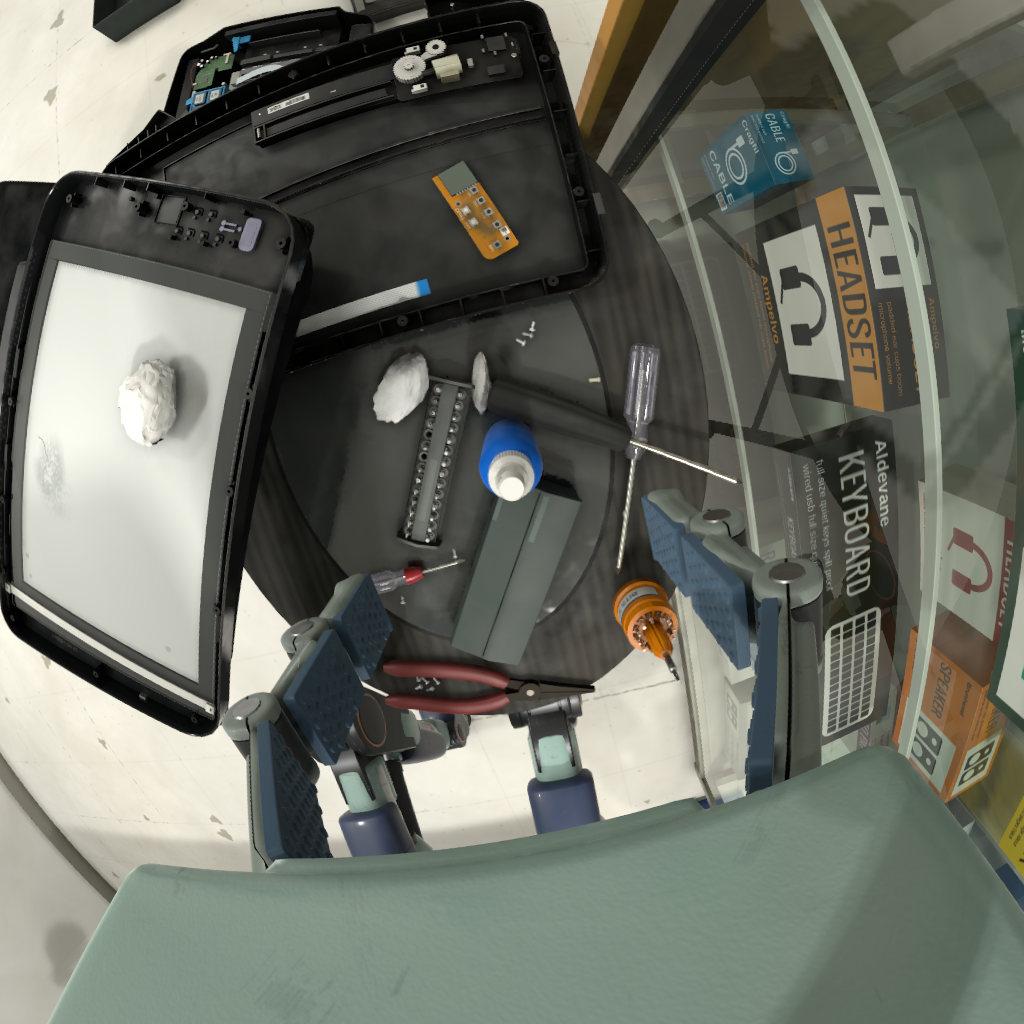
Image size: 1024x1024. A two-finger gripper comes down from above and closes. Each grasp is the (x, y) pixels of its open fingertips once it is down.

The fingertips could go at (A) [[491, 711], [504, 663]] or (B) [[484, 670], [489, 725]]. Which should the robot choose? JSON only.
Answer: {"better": "A", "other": "finger_hits_object"}

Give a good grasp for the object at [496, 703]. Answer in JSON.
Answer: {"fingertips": [[474, 716], [486, 655]]}

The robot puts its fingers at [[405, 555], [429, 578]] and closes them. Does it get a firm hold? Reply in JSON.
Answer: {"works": true}

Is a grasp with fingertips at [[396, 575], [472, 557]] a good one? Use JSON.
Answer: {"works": false, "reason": "blocked"}

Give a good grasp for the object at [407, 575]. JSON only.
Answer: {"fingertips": [[420, 554], [425, 587]]}

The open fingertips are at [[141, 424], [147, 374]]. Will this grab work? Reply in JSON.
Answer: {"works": false, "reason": "too_narrow"}

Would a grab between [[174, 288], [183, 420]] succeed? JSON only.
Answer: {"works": false, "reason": "slips"}

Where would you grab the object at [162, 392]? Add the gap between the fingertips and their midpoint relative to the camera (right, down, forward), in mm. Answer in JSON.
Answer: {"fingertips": [[120, 381], [198, 425]], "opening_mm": 76, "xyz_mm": [-236, -73, 287]}

